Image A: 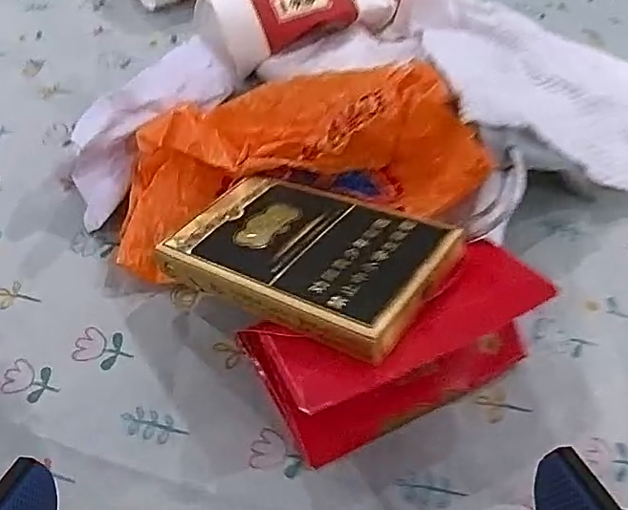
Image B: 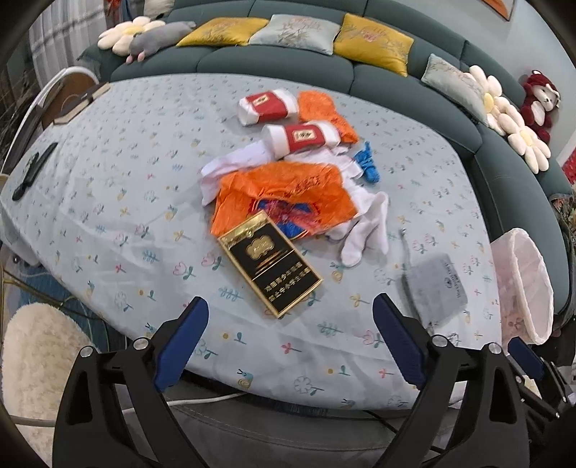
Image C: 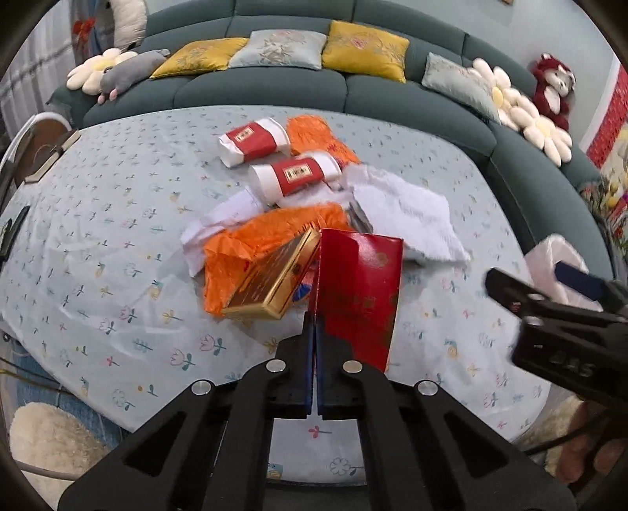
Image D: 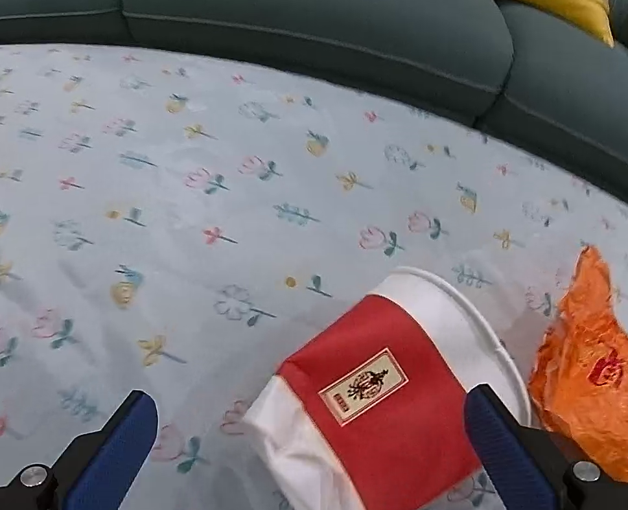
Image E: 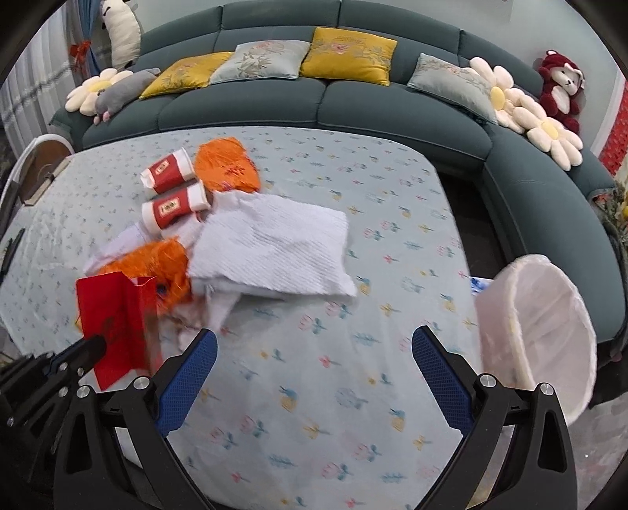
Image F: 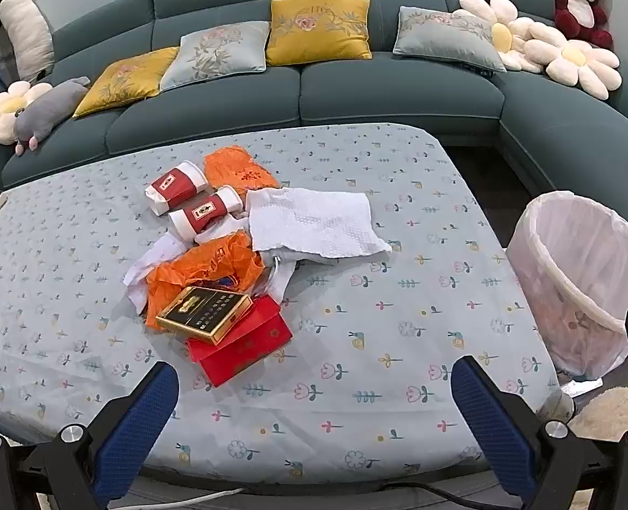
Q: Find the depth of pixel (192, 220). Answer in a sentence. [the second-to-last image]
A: The distance from the camera to pixel (192, 220) comes out to 24.7 cm.
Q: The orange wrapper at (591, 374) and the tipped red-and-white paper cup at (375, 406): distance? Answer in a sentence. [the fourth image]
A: A string stretched from the orange wrapper at (591, 374) to the tipped red-and-white paper cup at (375, 406) would measure 11.1 cm.
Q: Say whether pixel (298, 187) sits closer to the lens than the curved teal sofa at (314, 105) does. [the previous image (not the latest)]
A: yes
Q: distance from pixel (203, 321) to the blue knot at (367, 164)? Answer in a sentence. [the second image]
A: Measured in 3D, the distance from pixel (203, 321) to the blue knot at (367, 164) is 28.7 cm.
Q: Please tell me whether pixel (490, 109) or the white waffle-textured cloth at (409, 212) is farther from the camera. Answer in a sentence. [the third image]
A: Ranking pixel (490, 109) and the white waffle-textured cloth at (409, 212) by depth, the farther comes out as pixel (490, 109).
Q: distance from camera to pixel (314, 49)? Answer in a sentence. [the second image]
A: The estimated depth of pixel (314, 49) from the camera is 77.6 cm.
